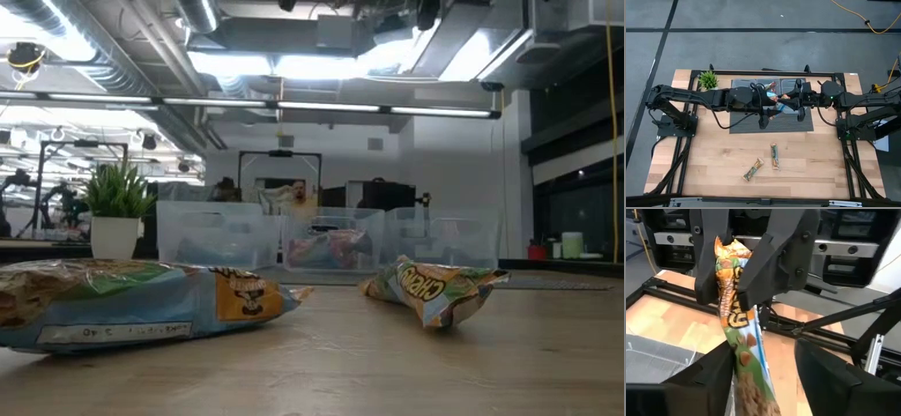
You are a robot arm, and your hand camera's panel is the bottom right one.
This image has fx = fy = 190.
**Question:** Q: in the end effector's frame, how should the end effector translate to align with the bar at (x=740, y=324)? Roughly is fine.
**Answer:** Left by 0.01 m; up by 0.02 m

